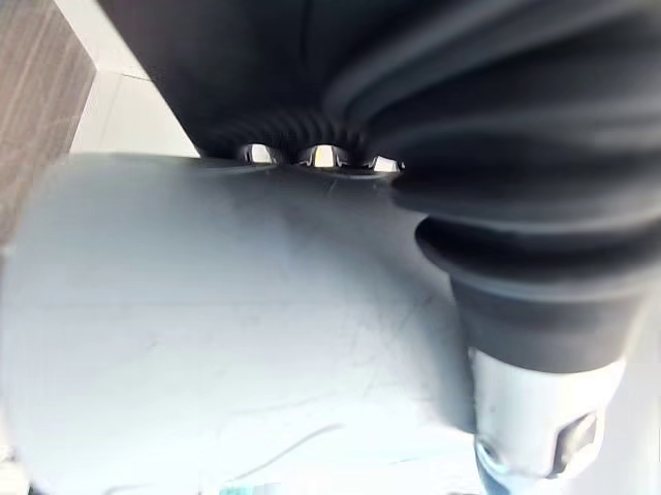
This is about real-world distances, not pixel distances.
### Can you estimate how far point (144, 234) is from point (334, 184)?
47 millimetres.

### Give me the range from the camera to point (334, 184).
83 millimetres.

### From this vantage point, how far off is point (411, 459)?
78 millimetres.

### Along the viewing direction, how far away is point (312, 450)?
71 millimetres.

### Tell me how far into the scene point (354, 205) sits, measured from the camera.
81 millimetres.

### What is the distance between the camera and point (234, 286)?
71 millimetres.

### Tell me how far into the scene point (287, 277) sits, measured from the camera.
73 millimetres.

